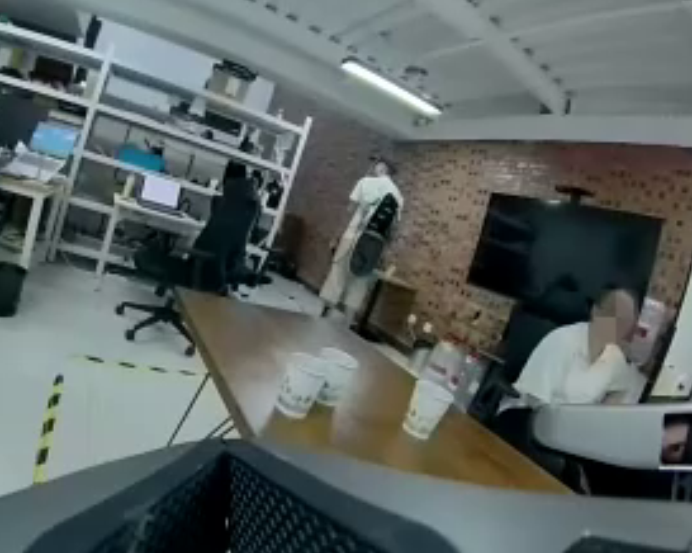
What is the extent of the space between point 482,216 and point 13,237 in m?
4.321

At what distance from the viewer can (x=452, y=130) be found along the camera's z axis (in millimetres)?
4545

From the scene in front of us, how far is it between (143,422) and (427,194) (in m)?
4.087

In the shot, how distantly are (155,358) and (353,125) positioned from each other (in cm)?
538.1

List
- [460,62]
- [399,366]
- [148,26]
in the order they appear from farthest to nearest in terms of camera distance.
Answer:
[460,62] → [148,26] → [399,366]

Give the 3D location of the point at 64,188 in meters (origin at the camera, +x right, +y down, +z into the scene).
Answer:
(-2.190, -0.683, 2.418)

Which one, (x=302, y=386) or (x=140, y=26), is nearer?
(x=302, y=386)

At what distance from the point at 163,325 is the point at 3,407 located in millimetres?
1425

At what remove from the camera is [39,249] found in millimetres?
2333

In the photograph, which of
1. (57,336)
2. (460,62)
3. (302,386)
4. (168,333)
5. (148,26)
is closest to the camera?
(302,386)

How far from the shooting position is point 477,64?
353.9cm

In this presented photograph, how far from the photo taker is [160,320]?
7.523 ft

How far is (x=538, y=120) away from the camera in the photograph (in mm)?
3670

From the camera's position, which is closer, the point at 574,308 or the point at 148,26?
the point at 574,308

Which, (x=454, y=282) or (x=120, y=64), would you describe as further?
(x=454, y=282)

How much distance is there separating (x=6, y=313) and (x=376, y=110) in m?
4.430

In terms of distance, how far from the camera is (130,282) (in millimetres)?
2936

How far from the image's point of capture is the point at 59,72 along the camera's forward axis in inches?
101.67

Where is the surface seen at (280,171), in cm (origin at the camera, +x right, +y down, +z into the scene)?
(-60.8, -101.8, 357.4)

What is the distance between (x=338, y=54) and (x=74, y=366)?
380.2 cm

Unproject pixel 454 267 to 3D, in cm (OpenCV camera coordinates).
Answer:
(114.2, -8.5, 414.4)

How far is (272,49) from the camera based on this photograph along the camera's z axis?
361.3 centimetres

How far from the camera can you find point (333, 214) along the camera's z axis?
6133mm
